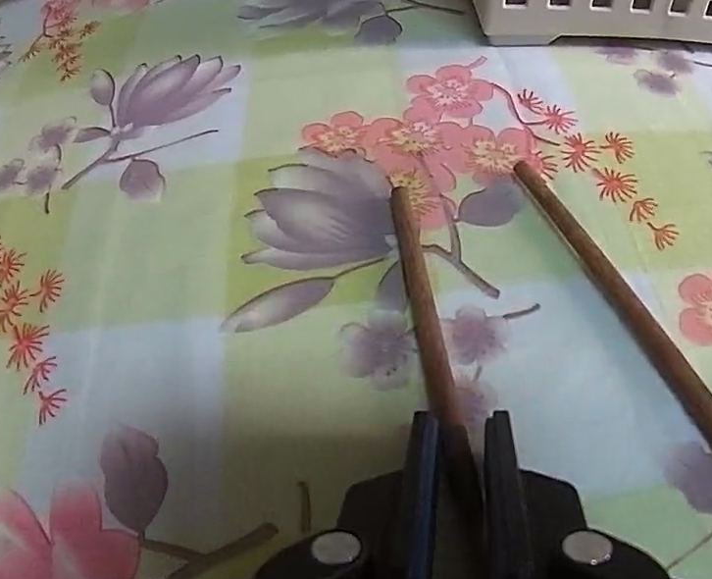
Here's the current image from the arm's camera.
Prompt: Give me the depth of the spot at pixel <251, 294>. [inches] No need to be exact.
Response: 6in.

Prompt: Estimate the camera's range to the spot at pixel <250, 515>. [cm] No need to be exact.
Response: 13cm.

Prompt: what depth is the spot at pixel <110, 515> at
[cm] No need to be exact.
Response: 13cm.

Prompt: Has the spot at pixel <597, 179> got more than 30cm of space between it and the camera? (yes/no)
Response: No.

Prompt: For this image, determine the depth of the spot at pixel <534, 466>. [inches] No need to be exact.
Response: 5in.

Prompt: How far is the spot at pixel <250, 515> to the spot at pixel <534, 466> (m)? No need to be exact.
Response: 0.06m.

